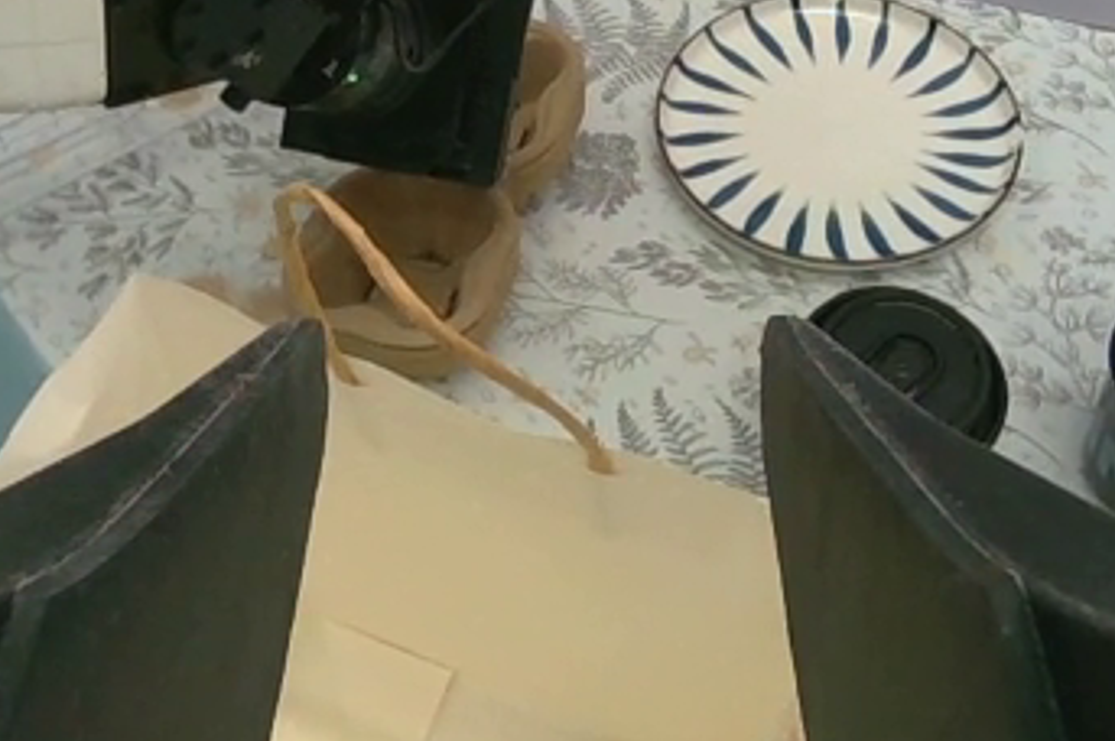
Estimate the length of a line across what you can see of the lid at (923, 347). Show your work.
Physical size ≈ 7.9 cm
Edges: (848, 289), (1005, 410)
Size in the image = √((1005 - 848)² + (410 - 289)²) = 198 px
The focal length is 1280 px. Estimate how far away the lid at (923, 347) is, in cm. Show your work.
Distance from the camera = focal length · physical size / size in the image = 1280 · 7.9 / 198 = 51.1 cm
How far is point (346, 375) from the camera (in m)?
0.35
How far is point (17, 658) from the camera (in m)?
0.07
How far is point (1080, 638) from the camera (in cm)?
6.0
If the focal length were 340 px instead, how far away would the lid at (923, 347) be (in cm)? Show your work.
Distance from the camera = focal length · physical size / size in the image = 340 · 7.9 / 198 = 13.6 cm
